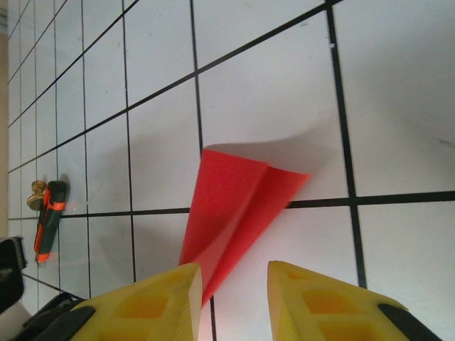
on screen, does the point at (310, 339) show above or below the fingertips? Below.
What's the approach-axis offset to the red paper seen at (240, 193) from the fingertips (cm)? Approx. 8 cm.
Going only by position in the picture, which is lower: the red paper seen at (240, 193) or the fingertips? The fingertips.
